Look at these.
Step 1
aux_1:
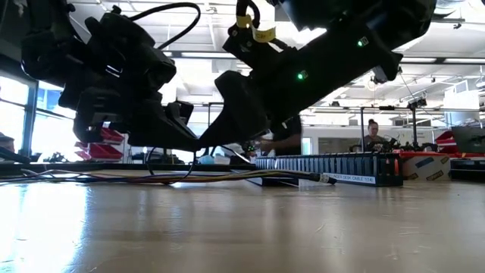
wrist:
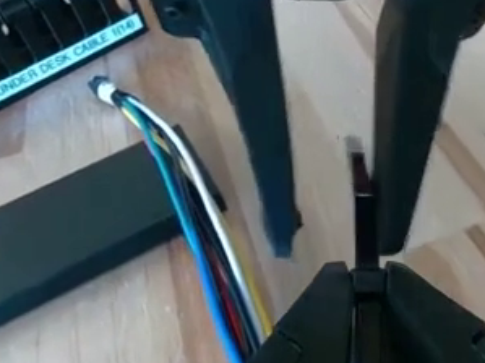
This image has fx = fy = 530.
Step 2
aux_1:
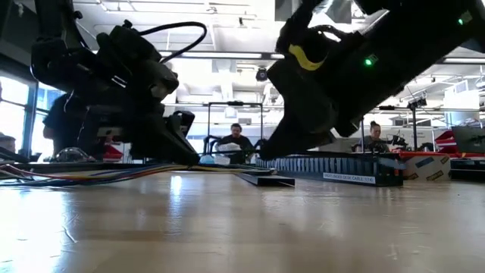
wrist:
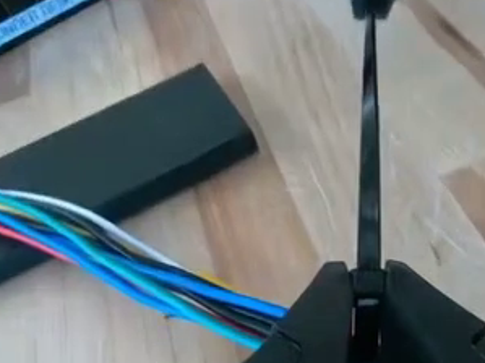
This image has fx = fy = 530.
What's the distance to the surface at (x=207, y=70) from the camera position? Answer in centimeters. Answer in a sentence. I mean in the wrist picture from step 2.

The range from the camera to the surface at (x=207, y=70) is 21cm.

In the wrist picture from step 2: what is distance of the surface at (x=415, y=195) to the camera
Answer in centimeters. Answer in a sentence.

In camera coordinates, the surface at (x=415, y=195) has a depth of 15cm.

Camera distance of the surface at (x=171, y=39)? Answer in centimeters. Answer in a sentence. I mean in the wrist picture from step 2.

The distance between the lens and the surface at (x=171, y=39) is 25cm.

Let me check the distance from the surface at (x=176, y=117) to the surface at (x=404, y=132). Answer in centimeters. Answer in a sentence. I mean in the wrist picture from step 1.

The 3D distance between the surface at (x=176, y=117) and the surface at (x=404, y=132) comes to 16cm.

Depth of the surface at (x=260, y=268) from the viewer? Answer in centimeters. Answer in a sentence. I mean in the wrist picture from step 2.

Along the camera's viewing axis, the surface at (x=260, y=268) is 15cm out.

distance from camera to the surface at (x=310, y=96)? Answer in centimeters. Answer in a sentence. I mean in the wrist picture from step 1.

The image puts the surface at (x=310, y=96) at a depth of 23cm.

